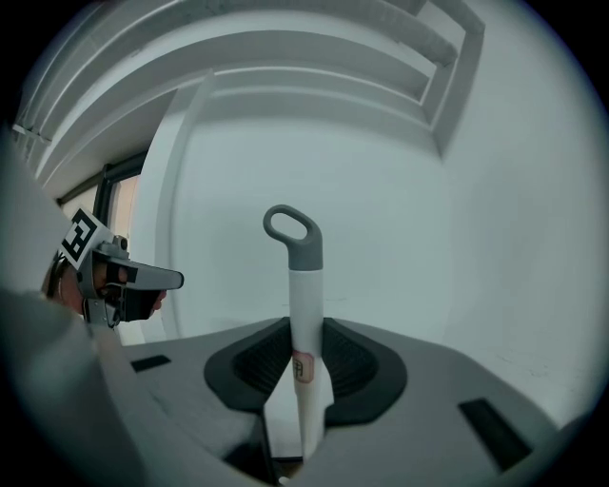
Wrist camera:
**Question:** How far apart, point to point, are the spot at (276, 342) and the spot at (400, 230), in centimetres? Number only.
**Answer:** 42.3

**Question:** Could you estimate how far the spot at (276, 342) is from the camera, in centimetres? Number only.
**Answer:** 8.3

**Question:** What's the range from the camera to the spot at (196, 245), in centimetres? Number only.
**Answer:** 30.7

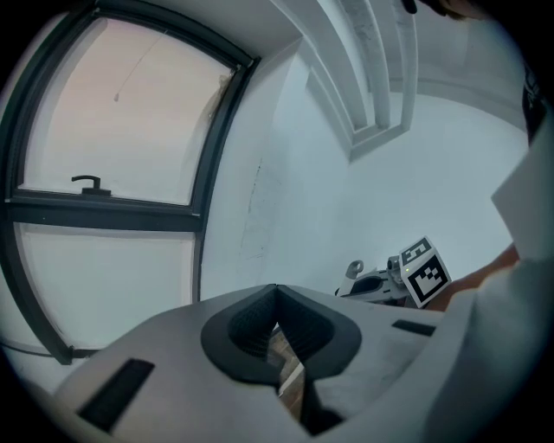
**Question:** How far apart, point to point, are the spot at (369, 169) and the spot at (390, 195), in centimetres? Number only.
**Answer:** 30.3

**Question:** Could you estimate how far the spot at (358, 215) is from the camera, in centimetres? Number only.
**Answer:** 103.9

**Question:** What's the range from the camera to the spot at (328, 303), in centimetres? Number only.
**Answer:** 6.9

